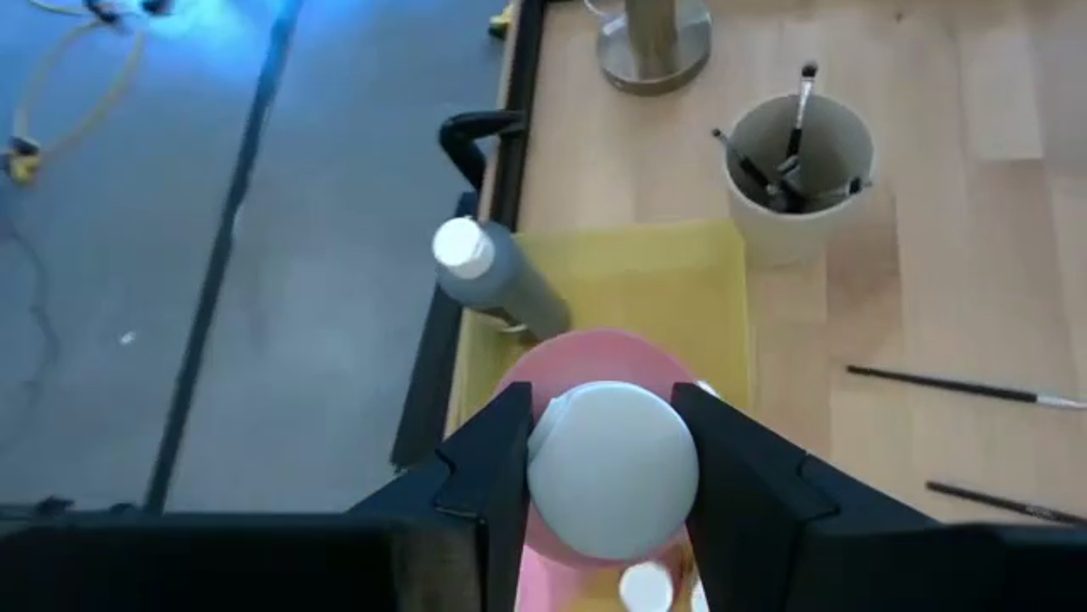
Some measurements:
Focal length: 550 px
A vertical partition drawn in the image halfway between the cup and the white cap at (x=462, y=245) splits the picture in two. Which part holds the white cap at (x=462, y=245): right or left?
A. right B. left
B. left
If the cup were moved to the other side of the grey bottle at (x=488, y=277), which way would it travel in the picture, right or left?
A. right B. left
B. left
